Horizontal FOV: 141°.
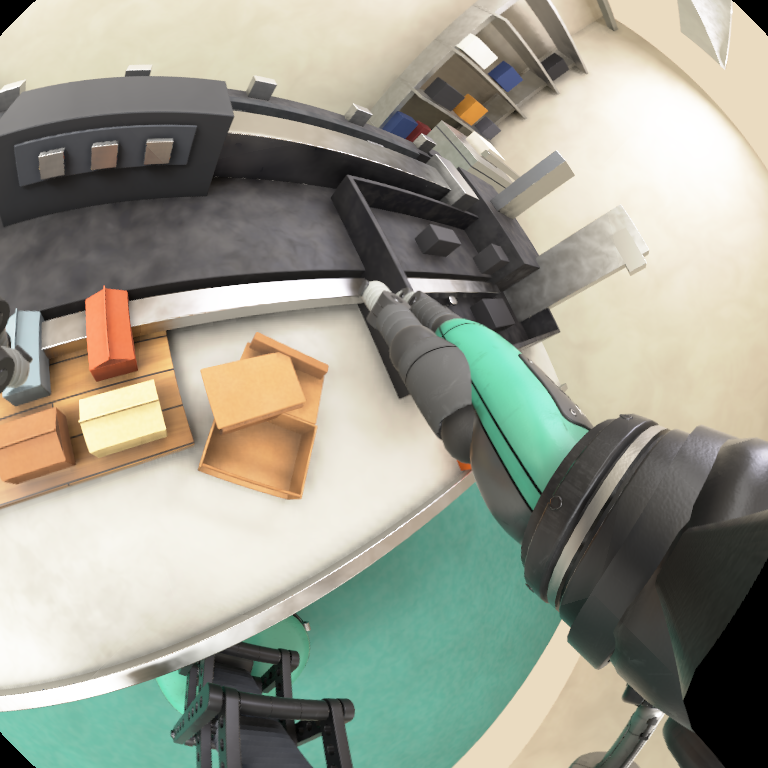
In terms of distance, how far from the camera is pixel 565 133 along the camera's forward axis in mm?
1802

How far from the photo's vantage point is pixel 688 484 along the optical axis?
0.113 ft

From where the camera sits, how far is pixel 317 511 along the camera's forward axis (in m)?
0.415

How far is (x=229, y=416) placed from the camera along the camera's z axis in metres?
0.332

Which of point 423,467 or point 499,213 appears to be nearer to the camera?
point 423,467

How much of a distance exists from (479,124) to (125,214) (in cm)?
312.8

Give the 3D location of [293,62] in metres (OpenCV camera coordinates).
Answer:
(-0.641, -2.277, 1.298)

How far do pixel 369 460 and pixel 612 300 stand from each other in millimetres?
2589

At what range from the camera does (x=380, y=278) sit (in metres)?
0.540

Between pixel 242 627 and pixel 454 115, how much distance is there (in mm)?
3102

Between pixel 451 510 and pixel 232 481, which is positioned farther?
pixel 451 510

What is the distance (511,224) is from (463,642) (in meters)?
2.056

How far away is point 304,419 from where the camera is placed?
0.395 meters

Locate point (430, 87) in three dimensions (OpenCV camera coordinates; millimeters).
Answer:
(354, -2257, 1598)

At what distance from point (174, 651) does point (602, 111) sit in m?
3.631

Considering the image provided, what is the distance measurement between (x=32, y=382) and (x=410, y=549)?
151.0cm

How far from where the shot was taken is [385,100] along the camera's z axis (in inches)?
70.84

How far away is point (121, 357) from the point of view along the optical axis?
264mm

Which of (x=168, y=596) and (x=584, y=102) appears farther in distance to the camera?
(x=584, y=102)

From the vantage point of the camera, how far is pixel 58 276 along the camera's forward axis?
22.7 cm

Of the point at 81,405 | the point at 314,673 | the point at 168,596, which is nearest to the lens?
the point at 81,405

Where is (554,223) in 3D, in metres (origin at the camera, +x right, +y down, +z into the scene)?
(1.497, -1.410, 2.210)

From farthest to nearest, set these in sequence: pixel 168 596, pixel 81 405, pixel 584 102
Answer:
pixel 584 102 > pixel 168 596 > pixel 81 405
